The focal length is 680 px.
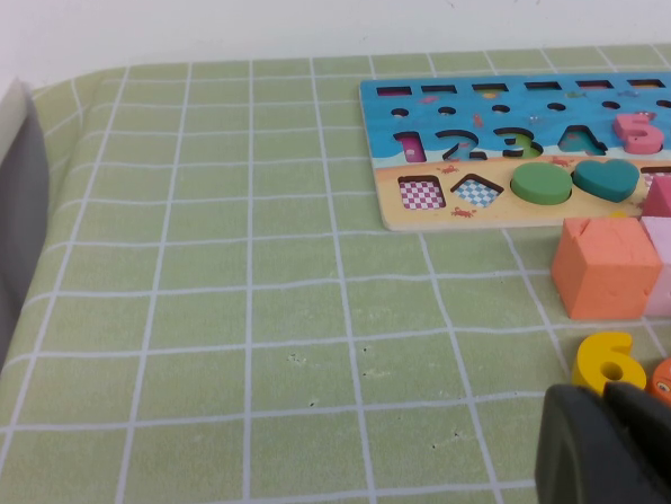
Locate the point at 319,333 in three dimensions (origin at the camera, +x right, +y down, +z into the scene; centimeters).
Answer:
(-0.8, 3.8, 32.1)

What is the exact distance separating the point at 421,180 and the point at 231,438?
0.671 feet

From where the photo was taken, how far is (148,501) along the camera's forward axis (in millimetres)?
254

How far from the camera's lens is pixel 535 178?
0.402 metres

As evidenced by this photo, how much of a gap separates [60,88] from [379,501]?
0.443m

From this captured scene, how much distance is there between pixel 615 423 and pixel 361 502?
17.4 centimetres

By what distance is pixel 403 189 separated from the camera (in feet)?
1.331

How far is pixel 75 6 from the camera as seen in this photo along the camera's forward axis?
537 millimetres

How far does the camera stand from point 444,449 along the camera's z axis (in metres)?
0.272

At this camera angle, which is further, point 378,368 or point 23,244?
point 23,244

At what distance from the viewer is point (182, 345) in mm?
315

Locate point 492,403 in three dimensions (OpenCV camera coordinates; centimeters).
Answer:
(6.6, 6.4, 29.0)

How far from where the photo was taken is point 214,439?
27.5 cm

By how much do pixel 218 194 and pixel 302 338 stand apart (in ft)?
0.429

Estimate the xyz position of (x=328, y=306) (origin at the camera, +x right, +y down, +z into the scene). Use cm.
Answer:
(-0.4, 2.7, 33.5)

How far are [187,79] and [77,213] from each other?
0.181 meters

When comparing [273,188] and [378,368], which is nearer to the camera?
[378,368]

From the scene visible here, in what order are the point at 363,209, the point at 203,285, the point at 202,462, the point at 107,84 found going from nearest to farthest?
1. the point at 202,462
2. the point at 203,285
3. the point at 363,209
4. the point at 107,84

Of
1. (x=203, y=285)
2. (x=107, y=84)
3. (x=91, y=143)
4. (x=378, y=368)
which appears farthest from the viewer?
(x=107, y=84)

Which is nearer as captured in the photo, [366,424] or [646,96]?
[366,424]

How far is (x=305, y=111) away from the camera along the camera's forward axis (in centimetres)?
49.2

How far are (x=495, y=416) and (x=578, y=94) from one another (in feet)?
0.979

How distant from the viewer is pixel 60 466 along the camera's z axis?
0.265 m
